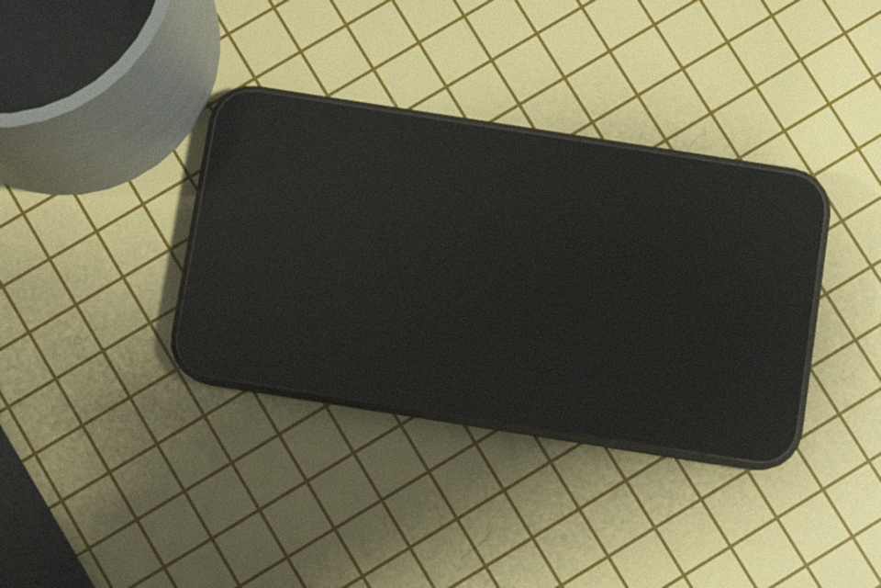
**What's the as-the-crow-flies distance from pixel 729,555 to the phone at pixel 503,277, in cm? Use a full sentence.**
Measured point to point, pixel 729,555 and the phone at pixel 503,277 are 8.9 cm apart.

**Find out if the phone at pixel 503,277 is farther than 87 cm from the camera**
No.

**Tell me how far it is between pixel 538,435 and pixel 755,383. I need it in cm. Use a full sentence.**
Pixel 755,383 lies at a distance from pixel 538,435 of about 5.5 cm.

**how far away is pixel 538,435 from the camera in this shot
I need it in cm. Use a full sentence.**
Pixel 538,435 appears at a camera distance of 44.6 cm.

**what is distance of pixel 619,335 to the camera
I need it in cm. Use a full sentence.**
Pixel 619,335 is at a depth of 44.8 cm.

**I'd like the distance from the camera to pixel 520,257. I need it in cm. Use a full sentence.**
The image puts pixel 520,257 at a depth of 45.1 cm.

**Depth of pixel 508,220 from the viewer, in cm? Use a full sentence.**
From where the picture was taken, pixel 508,220 is about 45.2 cm away.

